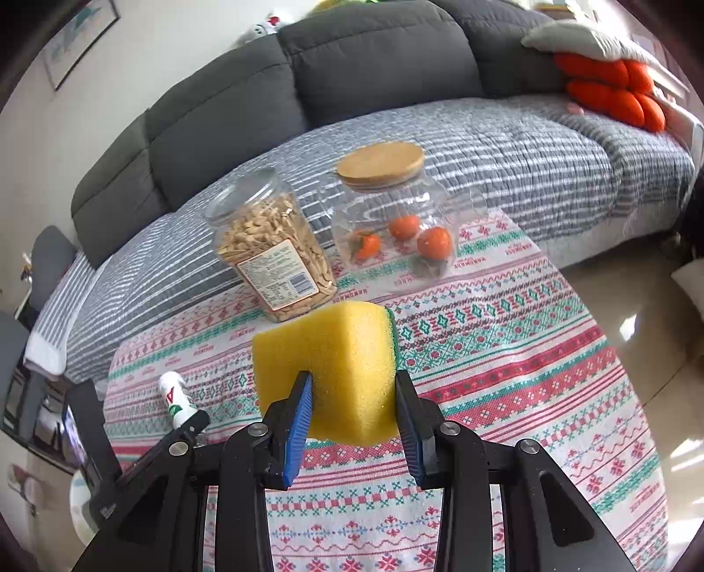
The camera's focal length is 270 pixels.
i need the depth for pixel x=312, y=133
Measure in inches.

I'd say 24.2 in.

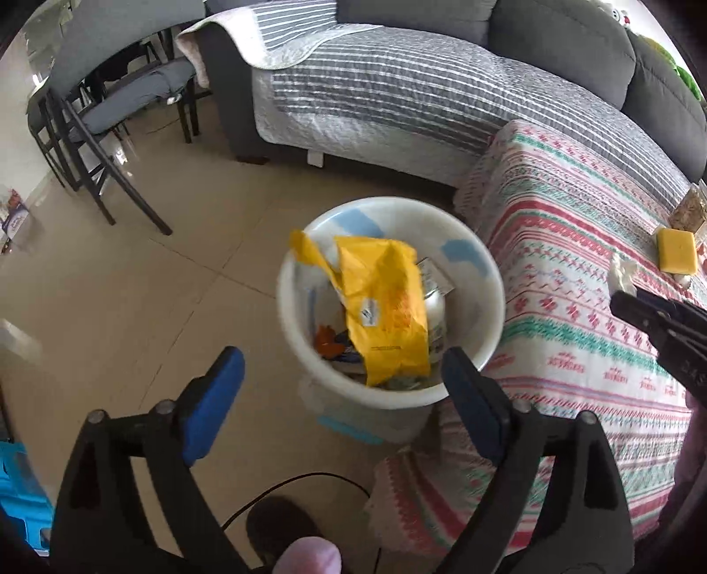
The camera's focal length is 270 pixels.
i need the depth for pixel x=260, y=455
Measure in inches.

I'd say 15.5 in.

